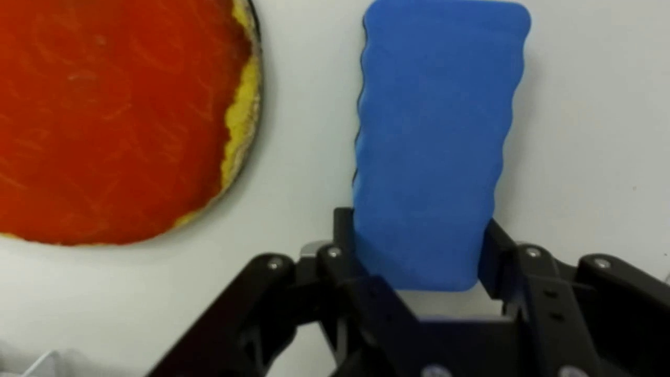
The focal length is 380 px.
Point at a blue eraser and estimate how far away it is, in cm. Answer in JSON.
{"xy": [434, 141], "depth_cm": 13.7}
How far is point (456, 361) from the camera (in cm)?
7.4
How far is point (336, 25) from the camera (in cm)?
13.9
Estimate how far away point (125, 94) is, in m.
0.139
